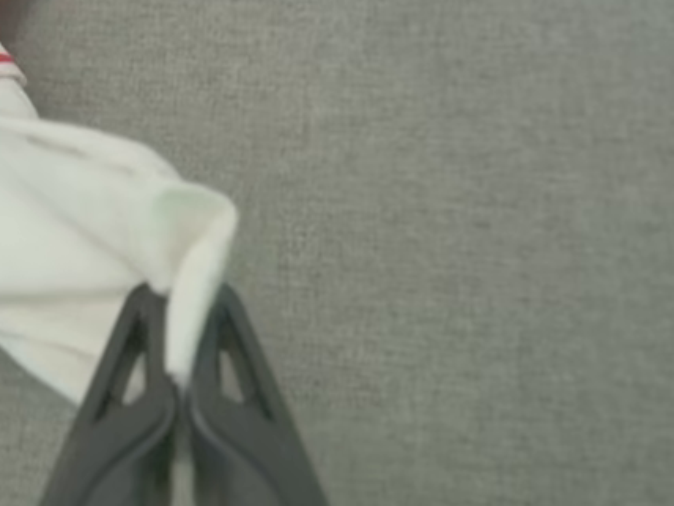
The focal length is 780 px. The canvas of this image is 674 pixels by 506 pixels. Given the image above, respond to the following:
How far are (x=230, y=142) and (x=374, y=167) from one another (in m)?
0.039

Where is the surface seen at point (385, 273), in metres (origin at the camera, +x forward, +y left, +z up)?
(0.198, -0.011, -0.005)

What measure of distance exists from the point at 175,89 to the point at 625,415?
0.142 meters

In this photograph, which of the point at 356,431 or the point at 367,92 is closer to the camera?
the point at 356,431

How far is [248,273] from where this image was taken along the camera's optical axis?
0.194 m

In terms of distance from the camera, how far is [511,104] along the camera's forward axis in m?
0.227

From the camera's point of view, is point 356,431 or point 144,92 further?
point 144,92

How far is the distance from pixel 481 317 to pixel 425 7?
4.00 inches

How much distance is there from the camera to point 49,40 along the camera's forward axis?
0.744ft

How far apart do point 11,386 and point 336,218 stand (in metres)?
0.092

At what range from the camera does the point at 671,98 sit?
23.4 centimetres

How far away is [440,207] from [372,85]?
0.141ft

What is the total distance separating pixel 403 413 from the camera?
0.183 metres

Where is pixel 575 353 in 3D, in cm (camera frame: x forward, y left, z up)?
(19.4, -5.4, -2.3)

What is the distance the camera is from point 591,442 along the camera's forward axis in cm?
18.5

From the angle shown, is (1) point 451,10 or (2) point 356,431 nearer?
(2) point 356,431

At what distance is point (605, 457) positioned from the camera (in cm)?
18.4

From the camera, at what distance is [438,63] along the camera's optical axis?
23.3 cm

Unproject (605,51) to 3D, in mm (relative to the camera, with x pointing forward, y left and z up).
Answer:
(240, -75, 58)

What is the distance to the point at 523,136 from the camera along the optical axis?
0.222 meters

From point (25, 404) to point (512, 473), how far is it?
11.2cm
